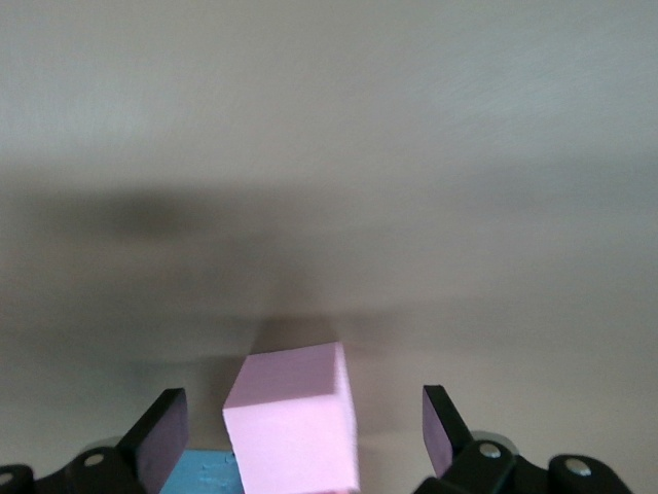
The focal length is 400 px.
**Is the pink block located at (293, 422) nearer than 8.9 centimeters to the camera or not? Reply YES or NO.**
NO

